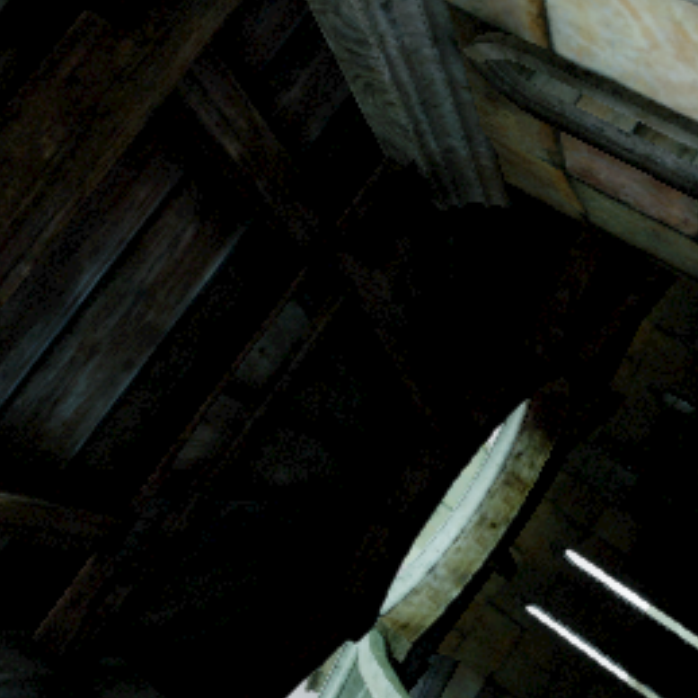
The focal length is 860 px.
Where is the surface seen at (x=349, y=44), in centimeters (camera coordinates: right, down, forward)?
(3, -120, 352)

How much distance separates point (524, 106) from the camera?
10.7 ft

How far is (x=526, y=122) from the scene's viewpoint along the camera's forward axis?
3478mm

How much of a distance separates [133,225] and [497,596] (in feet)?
32.4

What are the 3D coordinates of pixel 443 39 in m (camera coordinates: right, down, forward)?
(0.38, -1.17, 3.33)

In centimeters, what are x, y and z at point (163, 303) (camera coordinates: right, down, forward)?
(-74, -18, 372)

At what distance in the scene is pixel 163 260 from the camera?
11.7 feet

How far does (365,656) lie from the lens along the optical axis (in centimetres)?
858

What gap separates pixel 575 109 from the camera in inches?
123

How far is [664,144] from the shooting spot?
2957 mm

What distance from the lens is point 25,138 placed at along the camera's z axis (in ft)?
8.55

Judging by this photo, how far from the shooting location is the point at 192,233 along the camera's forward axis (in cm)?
363

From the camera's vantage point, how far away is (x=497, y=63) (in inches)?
126
